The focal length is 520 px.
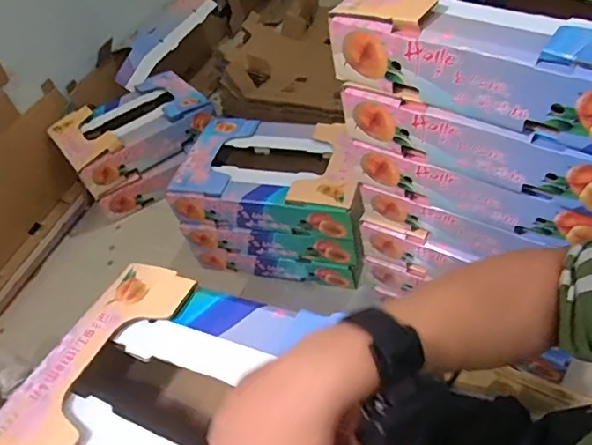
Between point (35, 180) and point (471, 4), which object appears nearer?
point (471, 4)

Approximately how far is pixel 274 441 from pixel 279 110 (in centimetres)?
143.4

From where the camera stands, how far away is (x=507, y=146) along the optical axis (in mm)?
607

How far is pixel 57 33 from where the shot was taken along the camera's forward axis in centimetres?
154.7

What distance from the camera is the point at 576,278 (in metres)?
0.36

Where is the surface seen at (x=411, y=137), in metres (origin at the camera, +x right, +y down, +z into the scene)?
(0.159, -0.116, 0.700)

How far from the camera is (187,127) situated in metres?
1.47

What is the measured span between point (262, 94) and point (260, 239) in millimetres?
679

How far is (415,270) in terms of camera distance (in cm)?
95.0

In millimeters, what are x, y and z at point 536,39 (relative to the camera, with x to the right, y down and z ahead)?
(258, -197, 538)

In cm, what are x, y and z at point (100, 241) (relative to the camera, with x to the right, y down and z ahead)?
(-52.6, 5.2, 146.0)

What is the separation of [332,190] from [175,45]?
3.172ft

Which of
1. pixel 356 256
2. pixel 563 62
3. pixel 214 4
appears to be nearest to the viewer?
pixel 563 62

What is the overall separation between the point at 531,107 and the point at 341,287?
0.72 metres

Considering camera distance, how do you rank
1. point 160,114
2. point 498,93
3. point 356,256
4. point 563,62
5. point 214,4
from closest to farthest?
point 563,62, point 498,93, point 356,256, point 160,114, point 214,4

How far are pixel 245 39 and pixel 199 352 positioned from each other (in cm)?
166.1

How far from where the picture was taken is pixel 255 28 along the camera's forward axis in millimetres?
1946

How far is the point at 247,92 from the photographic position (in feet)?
5.50

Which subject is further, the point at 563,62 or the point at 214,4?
the point at 214,4

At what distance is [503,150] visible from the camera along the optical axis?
2.016 ft

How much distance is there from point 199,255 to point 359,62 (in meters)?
0.73

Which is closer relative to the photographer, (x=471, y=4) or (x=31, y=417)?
(x=31, y=417)

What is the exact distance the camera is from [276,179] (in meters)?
1.06
